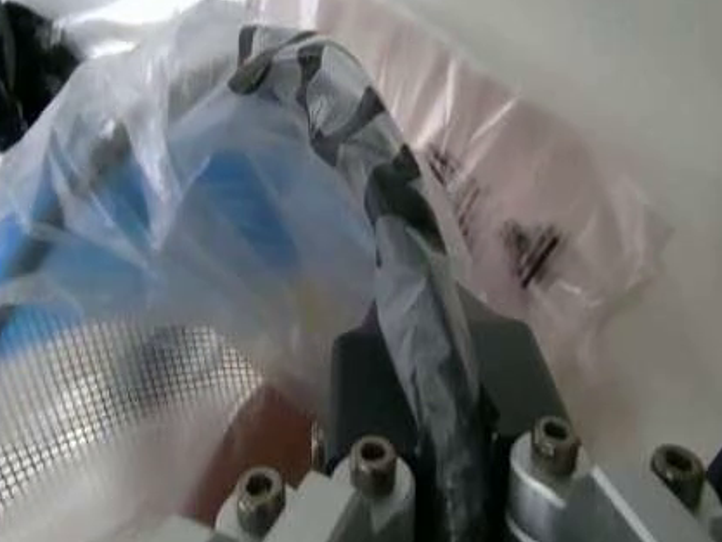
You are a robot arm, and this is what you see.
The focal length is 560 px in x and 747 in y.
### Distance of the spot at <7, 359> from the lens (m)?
0.182 meters

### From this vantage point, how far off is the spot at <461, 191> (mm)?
341 millimeters

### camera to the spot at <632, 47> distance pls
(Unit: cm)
35.5 centimeters

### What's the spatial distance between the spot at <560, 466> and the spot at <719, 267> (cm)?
35.8 centimeters

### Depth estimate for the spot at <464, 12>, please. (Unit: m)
0.361 meters

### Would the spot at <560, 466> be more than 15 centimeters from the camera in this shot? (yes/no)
no

